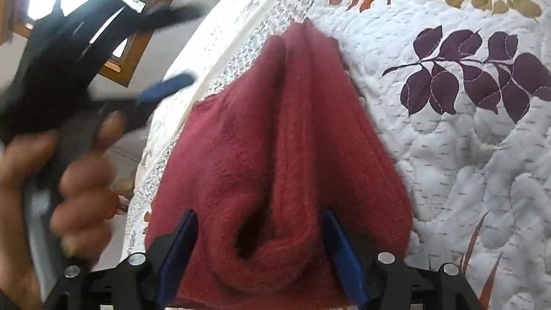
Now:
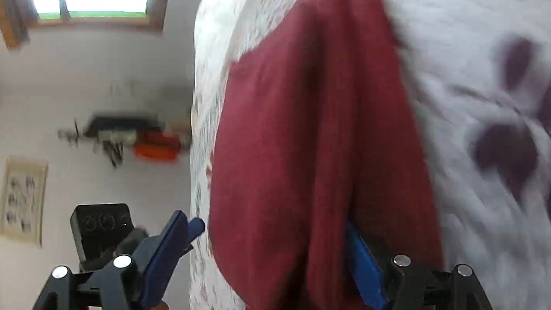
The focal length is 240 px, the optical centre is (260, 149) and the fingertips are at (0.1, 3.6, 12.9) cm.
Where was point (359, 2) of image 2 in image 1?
[317, 40]
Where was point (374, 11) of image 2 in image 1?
[327, 44]
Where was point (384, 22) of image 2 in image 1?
[334, 49]
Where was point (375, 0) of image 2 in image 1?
[331, 40]
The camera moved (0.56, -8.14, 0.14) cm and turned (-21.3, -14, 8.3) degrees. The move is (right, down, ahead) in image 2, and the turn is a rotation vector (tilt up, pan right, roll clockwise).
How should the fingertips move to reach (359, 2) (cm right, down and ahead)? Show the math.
Match in image 1: (317, 40)
Lens distortion: noticeable, but triangulation still works here
With the camera's turn undone = (317, 40) rotated by (21.3, 14, -8.3) degrees = (384, -137)
Parallax in y = -137 - 2 = -139 px
Pixels from centre = -137 - 149 = -286 px
Depth = (focal length × move down - pixels from centre × move ahead) / parallax = (240 × (-8.14) - (-286) × 0.14) / (-139) = (-1953.6 - (-40.04)) / (-139) = -1913.56 / (-139) = 13.8 cm
Right of the camera ≈ 7.2 cm
Down from the camera ≈ -10.6 cm
From the fingertips = (right, down, depth) - fingertips = (7.2, -10.6, 13.8) - (0.1, 3.6, 12.9) = (7.1, -14.2, 0.9) cm
Between the fingers? no
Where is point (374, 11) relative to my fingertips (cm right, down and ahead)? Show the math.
Match in image 1: (327, 44)
Lens distortion: noticeable, but triangulation still works here
With the camera's turn undone = (327, 44) rotated by (21.3, 14, -8.3) degrees = (400, -135)
Parallax in y = -135 - 11 = -146 px
Pixels from centre = -135 - 149 = -284 px
Depth = (focal length × move down - pixels from centre × move ahead) / parallax = (240 × (-8.14) - (-284) × 0.14) / (-146) = (-1953.6 - (-39.76)) / (-146) = -1913.84 / (-146) = 13.1 cm
Right of the camera ≈ 7.8 cm
Down from the camera ≈ -9.5 cm
From the fingertips = (right, down, depth) - fingertips = (7.8, -9.5, 13.1) - (0.1, 3.6, 12.9) = (7.7, -13.1, 0.2) cm
Between the fingers? no
